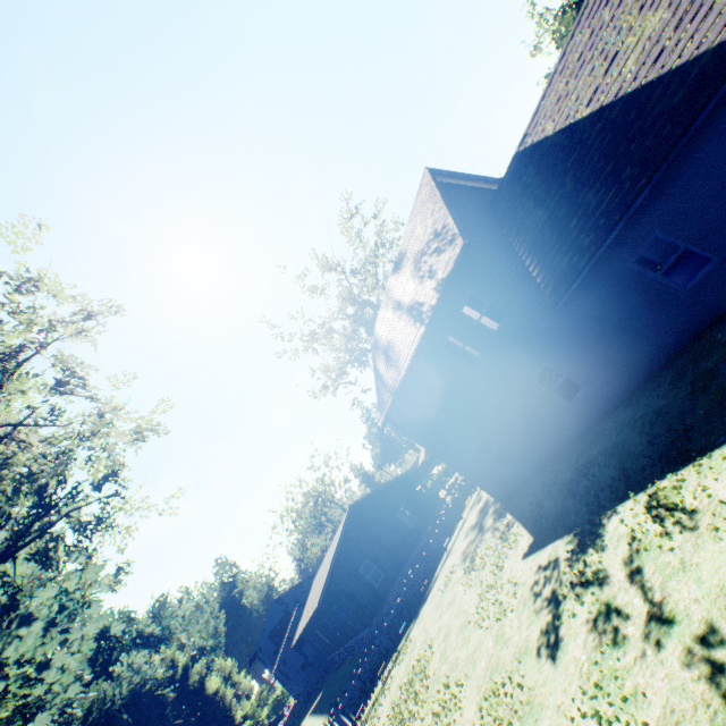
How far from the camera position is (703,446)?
6887 mm

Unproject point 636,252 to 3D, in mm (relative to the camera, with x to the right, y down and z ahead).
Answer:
(7358, -2971, 9750)

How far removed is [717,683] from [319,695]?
133 feet

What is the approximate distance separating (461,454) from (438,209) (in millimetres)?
11194

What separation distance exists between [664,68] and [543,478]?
12.7 meters

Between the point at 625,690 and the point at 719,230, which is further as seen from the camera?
the point at 719,230

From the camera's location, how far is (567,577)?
27.2 feet

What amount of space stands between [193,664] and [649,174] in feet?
223

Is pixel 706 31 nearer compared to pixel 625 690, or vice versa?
pixel 625 690

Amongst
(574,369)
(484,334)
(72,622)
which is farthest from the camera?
(72,622)

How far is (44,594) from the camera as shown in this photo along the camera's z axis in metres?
12.2

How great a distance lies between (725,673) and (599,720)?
2066 mm

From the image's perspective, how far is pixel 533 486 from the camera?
14.7 meters

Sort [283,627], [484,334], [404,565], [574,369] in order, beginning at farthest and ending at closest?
[283,627] > [404,565] > [484,334] > [574,369]

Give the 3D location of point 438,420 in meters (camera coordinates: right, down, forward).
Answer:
(3.61, 2.74, 17.38)

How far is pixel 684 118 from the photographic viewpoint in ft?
26.2

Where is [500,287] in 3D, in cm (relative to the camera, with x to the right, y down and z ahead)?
(470, -257, 1238)

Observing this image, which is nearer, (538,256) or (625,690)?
(625,690)

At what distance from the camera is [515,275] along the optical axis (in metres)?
12.4

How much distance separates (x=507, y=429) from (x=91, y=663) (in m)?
60.9

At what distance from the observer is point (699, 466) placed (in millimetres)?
6652

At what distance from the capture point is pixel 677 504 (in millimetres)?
6543

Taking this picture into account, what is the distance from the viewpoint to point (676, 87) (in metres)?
8.25
